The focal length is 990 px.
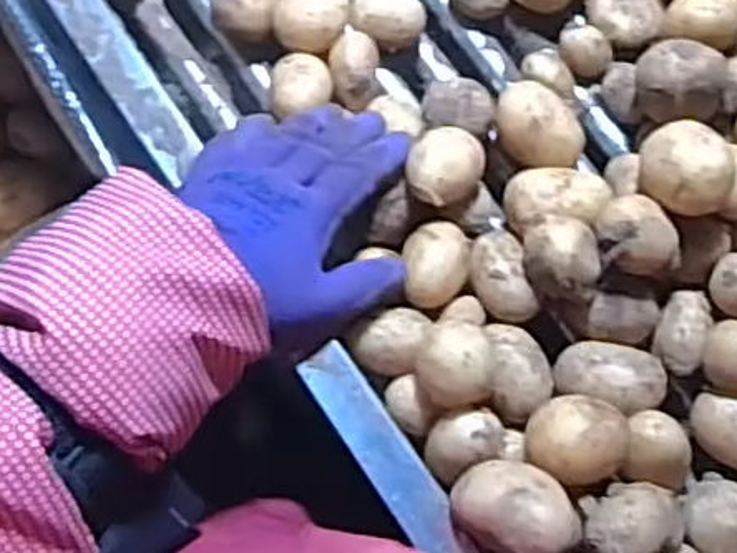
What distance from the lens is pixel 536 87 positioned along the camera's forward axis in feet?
1.800

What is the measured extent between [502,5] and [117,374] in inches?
12.93

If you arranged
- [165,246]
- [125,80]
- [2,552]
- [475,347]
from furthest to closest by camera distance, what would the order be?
[125,80], [475,347], [165,246], [2,552]

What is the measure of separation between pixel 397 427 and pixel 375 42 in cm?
22.5

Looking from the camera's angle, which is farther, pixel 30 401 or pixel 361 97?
pixel 361 97

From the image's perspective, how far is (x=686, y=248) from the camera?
52.3cm

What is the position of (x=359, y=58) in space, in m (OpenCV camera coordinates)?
(-0.005, -0.124, 0.564)

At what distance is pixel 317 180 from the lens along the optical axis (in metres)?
0.505

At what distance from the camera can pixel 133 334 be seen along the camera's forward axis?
0.413 meters

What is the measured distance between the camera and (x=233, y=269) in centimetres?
44.3

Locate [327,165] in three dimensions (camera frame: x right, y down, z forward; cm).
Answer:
(-2.1, -5.8, 51.3)

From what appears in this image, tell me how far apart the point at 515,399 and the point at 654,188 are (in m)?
0.132

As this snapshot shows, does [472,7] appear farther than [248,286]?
Yes

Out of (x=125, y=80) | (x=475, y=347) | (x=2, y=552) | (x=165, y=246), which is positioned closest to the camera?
(x=2, y=552)

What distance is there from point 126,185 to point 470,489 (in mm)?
210

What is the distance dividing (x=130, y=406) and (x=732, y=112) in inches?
14.63

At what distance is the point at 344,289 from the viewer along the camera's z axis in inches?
19.51

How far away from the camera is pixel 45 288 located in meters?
0.407

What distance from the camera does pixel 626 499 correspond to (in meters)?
0.471

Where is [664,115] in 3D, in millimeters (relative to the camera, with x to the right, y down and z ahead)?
(165, -90, 540)

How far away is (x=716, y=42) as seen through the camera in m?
0.552

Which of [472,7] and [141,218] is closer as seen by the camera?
[141,218]

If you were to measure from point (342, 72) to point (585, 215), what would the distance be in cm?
16.1
